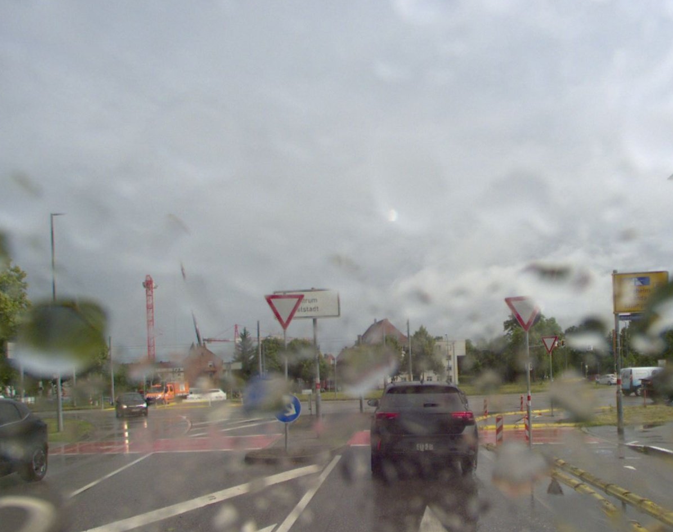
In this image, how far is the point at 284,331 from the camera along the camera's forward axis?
450 inches

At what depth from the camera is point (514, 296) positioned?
1139cm

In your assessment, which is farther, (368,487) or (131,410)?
(131,410)

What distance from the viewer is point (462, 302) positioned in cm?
1128

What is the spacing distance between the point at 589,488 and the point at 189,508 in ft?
16.9

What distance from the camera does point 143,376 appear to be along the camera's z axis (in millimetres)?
68901

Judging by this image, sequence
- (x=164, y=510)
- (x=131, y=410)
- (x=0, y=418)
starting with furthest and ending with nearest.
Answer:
(x=131, y=410), (x=0, y=418), (x=164, y=510)

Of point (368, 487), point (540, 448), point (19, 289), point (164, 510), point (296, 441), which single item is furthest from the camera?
point (19, 289)

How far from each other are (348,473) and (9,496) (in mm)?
5490

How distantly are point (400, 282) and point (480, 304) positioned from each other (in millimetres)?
4688

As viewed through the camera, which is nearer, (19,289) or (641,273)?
(641,273)

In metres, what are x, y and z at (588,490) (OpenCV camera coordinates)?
(3.35, 2.88, 6.53)

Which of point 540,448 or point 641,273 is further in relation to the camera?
point 641,273

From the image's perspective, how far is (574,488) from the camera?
677 centimetres

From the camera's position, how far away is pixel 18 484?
31.0 ft

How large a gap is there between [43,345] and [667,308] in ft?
89.6

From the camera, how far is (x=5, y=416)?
10.1 meters

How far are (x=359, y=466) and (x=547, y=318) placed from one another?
16.9 ft

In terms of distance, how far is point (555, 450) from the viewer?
34.1 ft

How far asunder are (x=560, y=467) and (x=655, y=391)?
2039 centimetres

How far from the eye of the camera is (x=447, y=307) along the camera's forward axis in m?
11.4

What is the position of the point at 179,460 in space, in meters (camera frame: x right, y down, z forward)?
(-3.46, 4.26, 11.91)

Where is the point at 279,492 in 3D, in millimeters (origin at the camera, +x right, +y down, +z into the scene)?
(-783, 3096, 7267)
